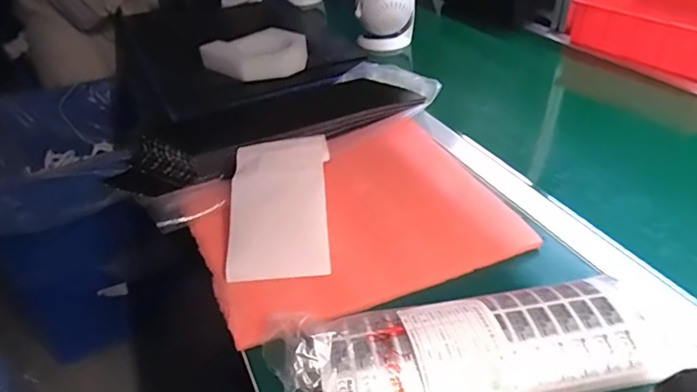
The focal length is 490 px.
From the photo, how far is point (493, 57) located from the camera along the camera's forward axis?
1.302 meters

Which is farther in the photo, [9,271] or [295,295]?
[9,271]

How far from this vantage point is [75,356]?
1.332 metres

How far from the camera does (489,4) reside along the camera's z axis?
126.9cm

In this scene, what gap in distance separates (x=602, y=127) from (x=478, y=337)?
2.799 ft

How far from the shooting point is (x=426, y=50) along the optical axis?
130.4cm

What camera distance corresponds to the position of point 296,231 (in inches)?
20.23

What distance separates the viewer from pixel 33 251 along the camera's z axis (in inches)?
41.26

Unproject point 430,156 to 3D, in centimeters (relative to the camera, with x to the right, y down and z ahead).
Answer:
(11.0, -5.4, 66.4)

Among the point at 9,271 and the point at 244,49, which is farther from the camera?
the point at 9,271

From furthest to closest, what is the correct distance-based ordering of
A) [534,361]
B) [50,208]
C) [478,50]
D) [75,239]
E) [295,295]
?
[478,50]
[75,239]
[50,208]
[295,295]
[534,361]

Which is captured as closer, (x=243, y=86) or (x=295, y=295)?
(x=295, y=295)

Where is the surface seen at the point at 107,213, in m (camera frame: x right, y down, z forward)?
(-0.508, 0.037, 1.043)

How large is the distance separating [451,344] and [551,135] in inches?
37.00

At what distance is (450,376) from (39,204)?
870mm

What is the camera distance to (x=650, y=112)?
0.959m

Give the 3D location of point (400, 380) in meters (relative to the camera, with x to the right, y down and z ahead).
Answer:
(0.040, 0.142, 0.379)

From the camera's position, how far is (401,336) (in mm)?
405

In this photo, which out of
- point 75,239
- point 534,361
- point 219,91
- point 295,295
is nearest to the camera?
point 534,361

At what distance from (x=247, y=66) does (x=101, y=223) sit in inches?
20.28

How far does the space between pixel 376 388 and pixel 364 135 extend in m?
0.384

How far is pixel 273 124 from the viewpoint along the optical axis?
84.9 centimetres

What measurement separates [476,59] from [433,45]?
0.392 feet
